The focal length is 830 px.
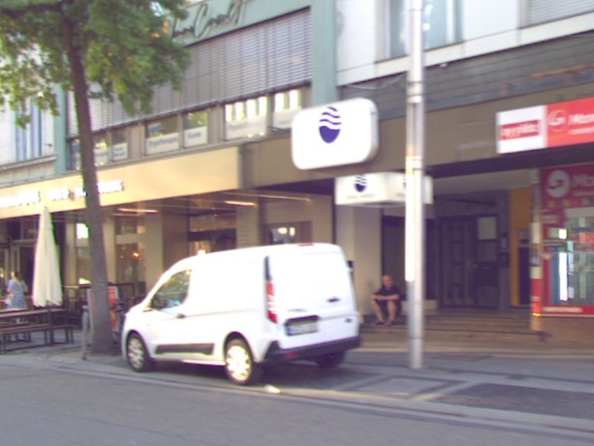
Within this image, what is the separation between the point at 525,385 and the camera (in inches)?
381

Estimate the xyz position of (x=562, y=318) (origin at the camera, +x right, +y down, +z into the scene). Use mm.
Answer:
(4452, 1549, 13422)

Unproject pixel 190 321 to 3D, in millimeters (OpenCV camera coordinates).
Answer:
(-1510, 1380, 12096)

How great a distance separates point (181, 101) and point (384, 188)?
8945 mm

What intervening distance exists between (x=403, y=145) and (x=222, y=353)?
4.17 metres

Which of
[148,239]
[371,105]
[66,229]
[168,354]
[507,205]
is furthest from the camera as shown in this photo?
[66,229]

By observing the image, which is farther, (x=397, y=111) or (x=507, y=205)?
(x=507, y=205)

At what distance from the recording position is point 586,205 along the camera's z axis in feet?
43.2

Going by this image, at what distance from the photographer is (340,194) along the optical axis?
1735 centimetres

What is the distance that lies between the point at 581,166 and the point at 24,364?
1031 cm

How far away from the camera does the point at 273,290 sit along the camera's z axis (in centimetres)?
1084

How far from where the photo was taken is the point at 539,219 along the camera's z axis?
16631mm

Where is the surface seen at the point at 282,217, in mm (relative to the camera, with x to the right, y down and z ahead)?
(-306, -117, 18698)

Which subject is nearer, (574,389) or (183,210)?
(574,389)

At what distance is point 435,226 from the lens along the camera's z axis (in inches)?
744

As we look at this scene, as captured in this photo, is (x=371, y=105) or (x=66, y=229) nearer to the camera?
(x=371, y=105)

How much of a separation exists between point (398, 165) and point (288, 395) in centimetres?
432

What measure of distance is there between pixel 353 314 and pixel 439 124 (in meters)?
3.11

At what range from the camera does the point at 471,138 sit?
11.9m

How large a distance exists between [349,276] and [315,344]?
4.00 ft

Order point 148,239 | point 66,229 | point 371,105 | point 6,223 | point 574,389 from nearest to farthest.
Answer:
1. point 574,389
2. point 371,105
3. point 148,239
4. point 66,229
5. point 6,223

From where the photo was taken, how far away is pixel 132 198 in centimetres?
1827

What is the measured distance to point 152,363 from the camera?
43.3 feet
